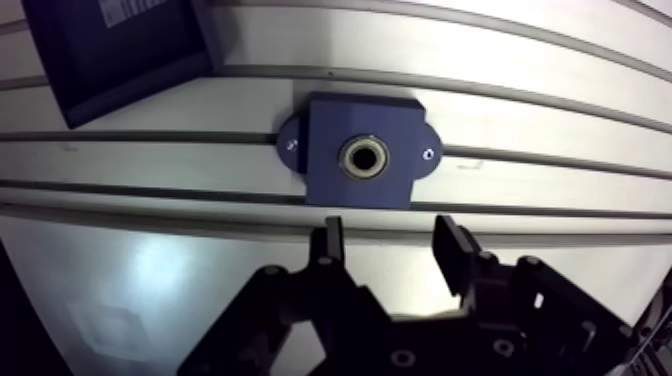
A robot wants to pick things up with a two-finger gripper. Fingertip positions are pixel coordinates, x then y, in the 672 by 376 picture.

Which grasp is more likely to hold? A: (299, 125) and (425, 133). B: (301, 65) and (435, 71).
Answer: A

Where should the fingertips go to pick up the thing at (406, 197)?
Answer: [[297, 144], [423, 151]]

